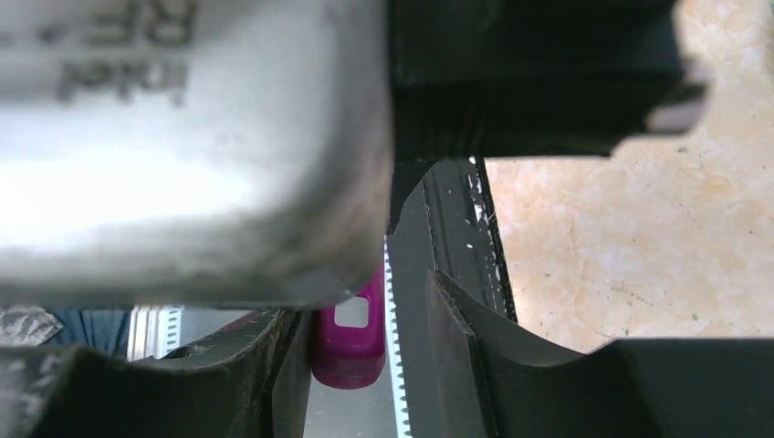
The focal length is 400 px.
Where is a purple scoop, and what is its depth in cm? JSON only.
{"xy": [348, 347], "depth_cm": 11.4}
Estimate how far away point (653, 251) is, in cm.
32.6
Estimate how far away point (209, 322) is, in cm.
55.4
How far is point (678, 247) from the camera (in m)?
0.319
